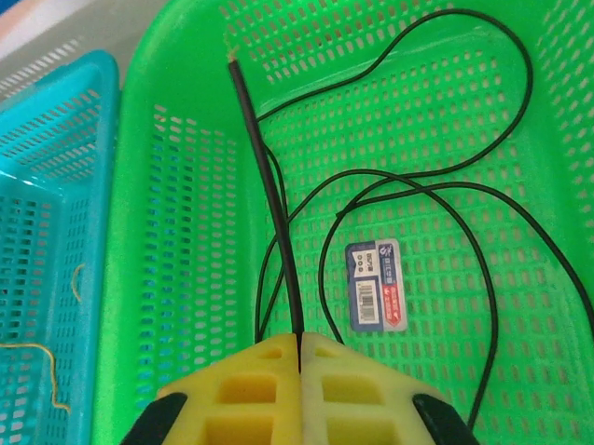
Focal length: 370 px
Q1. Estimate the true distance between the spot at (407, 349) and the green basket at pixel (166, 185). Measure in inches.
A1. About 7.1 in.

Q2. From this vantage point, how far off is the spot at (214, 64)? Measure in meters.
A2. About 0.258 m.

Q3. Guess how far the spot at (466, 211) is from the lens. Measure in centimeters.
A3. That's 20.8 cm.

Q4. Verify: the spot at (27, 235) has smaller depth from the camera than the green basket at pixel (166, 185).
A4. No

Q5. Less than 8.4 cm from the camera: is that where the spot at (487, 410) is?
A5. No

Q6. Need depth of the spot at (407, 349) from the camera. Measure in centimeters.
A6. That's 20.9 cm.

